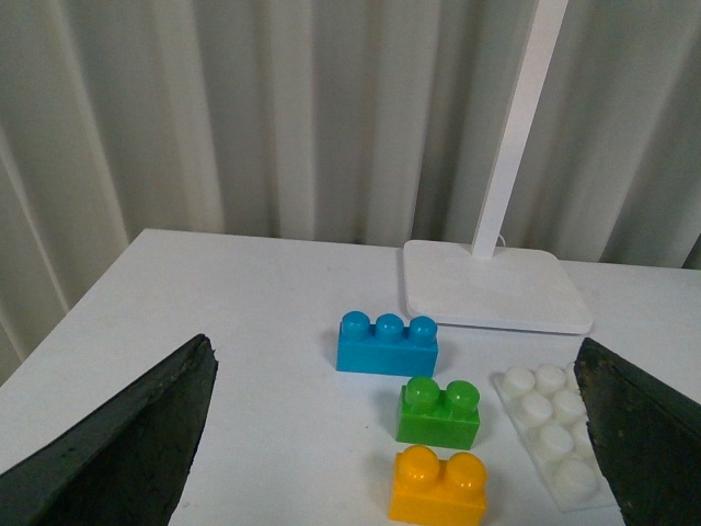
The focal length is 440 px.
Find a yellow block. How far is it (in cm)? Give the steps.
Pixel: (439, 487)
Endpoints: (393, 482), (486, 493)
Apparent size = sqrt((486 - 393)^2 + (493 - 482)^2) = 94 px
Physical size: about 6.3 cm
Depth = focal length * physical size / apparent size = 440 * 6.3 / 94 = 29.5 cm
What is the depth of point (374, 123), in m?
0.633
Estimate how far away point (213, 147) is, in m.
0.636
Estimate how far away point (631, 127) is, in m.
0.584
